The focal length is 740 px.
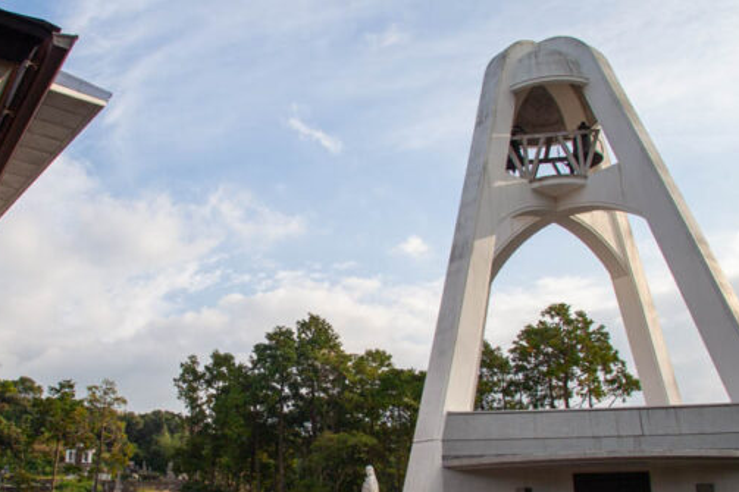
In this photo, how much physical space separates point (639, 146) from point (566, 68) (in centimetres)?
299

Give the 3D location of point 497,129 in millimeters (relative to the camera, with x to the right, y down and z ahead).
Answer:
(2957, -2675, 18343)

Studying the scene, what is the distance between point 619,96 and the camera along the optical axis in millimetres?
18184

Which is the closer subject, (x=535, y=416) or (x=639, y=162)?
(x=535, y=416)

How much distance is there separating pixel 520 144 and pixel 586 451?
10.3m

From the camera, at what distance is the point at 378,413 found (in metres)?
34.4

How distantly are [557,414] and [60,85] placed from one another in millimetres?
10144

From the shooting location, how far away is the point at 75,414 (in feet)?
113

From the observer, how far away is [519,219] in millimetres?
18099

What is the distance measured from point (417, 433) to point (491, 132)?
7.79 metres

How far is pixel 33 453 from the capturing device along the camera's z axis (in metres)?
38.8

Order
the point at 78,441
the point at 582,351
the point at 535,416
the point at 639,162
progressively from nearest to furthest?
the point at 535,416, the point at 639,162, the point at 582,351, the point at 78,441

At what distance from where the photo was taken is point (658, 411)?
13.0m

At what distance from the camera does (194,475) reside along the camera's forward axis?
39.9 meters

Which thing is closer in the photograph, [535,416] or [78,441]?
[535,416]

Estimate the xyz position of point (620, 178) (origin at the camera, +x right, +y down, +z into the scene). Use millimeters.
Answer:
(5509, -1415, 17322)

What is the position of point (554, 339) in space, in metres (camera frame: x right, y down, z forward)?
(7.10, 3.77, 29.33)

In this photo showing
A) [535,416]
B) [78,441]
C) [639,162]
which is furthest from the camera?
[78,441]

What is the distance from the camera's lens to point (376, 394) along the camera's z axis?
34.4m

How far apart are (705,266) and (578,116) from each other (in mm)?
7473

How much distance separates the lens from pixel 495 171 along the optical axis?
1768cm

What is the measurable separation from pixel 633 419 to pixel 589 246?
824cm
